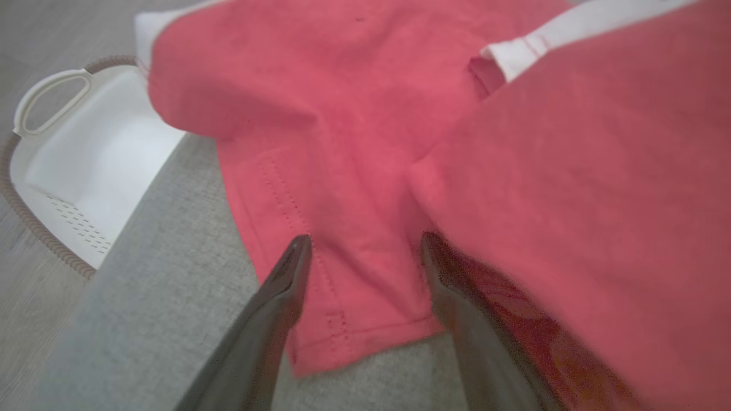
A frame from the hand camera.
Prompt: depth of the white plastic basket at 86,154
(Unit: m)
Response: 0.363 meters

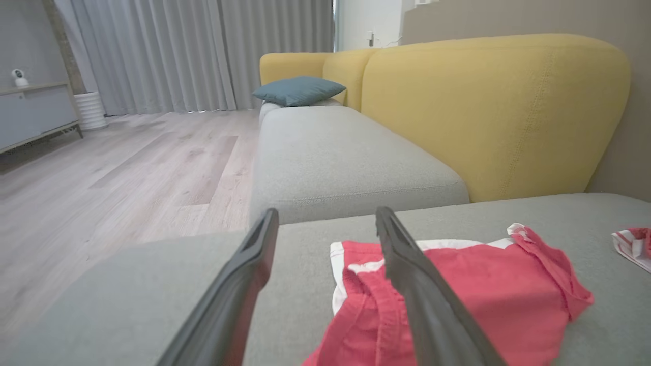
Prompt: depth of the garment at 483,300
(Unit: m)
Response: 0.202 meters

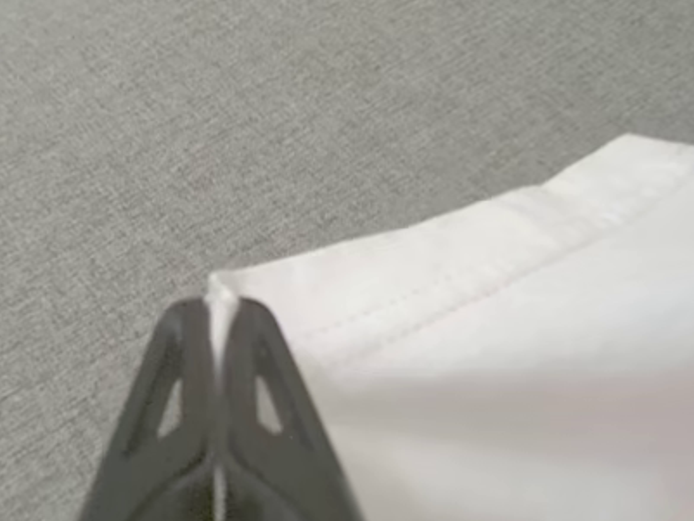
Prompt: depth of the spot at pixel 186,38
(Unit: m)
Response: 0.239 meters

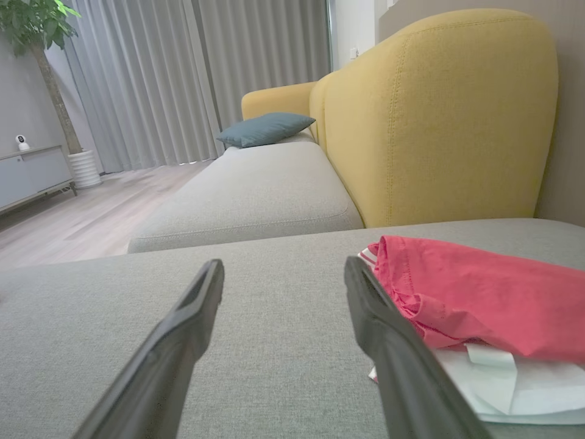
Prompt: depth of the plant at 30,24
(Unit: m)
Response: 2.639 meters

